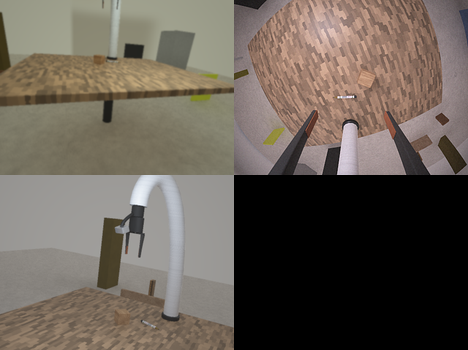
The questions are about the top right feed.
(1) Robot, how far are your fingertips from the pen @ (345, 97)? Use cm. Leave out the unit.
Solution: 33.4
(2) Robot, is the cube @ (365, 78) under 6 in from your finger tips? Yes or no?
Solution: No.
